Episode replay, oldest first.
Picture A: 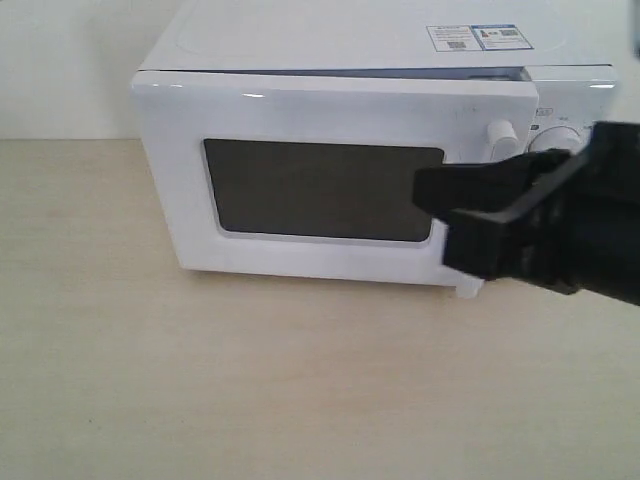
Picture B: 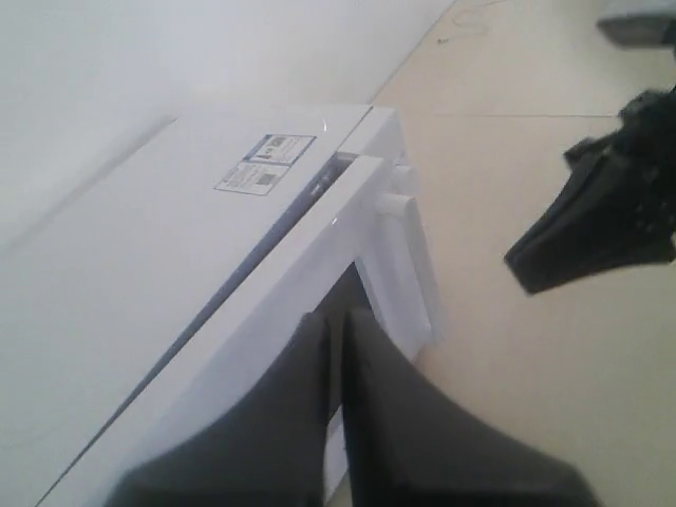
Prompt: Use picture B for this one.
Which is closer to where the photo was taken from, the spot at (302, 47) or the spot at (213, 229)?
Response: The spot at (213, 229)

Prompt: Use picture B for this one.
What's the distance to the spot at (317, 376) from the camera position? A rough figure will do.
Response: Approx. 3 in

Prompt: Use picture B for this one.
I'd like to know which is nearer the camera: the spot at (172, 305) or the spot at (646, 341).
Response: The spot at (172, 305)

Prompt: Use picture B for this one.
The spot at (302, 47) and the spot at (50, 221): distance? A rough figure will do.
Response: Approx. 19 in

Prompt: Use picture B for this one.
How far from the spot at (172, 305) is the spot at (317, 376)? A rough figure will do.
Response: Approx. 13 in

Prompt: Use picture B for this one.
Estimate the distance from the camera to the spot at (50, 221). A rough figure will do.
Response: Approx. 22 in

